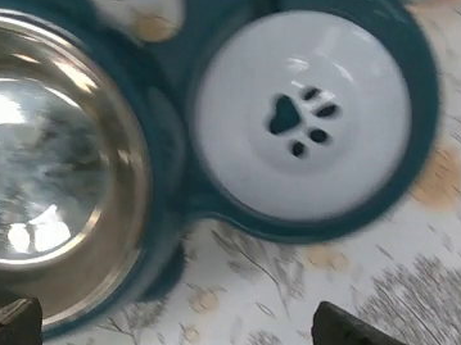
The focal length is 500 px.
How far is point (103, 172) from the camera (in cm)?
19.4
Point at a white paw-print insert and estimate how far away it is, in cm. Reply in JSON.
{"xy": [302, 101], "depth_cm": 22.5}
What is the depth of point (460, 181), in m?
0.25
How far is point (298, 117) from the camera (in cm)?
22.6
